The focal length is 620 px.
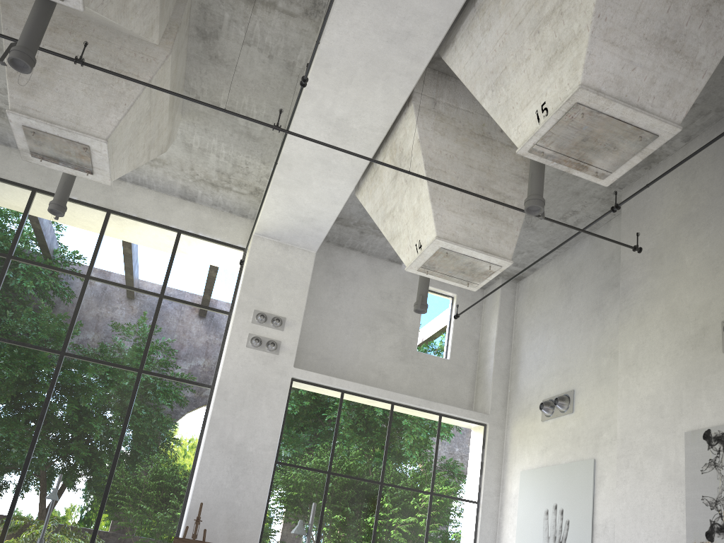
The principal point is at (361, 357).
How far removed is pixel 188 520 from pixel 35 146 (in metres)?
6.75

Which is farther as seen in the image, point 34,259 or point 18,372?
point 34,259

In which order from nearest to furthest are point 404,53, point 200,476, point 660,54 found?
1. point 660,54
2. point 404,53
3. point 200,476

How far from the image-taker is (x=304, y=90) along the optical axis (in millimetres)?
9039

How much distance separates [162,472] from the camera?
24.3 meters

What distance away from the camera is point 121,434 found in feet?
39.9

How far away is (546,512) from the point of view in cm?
1177

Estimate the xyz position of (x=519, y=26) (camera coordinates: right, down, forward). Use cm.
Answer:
(168, -354, 663)

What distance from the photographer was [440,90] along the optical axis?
9.18 meters

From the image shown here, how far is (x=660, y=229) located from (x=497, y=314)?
5.16m

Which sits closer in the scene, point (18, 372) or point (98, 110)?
point (98, 110)

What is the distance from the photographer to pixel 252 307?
12870mm

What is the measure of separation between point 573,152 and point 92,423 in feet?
69.4

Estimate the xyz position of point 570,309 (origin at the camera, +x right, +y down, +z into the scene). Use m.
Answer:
(4.27, -0.99, 12.70)

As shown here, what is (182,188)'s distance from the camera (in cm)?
1345

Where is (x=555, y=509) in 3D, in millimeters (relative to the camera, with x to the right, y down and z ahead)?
(3588, 2811, 11522)

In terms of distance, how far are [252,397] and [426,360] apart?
4.46 m

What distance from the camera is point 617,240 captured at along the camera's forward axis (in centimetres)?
1177

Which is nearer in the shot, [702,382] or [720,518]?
[720,518]

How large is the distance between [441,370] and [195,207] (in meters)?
6.77

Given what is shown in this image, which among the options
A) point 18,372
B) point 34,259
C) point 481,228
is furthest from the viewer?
point 34,259

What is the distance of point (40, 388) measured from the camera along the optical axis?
73.5ft

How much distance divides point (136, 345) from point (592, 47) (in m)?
25.5
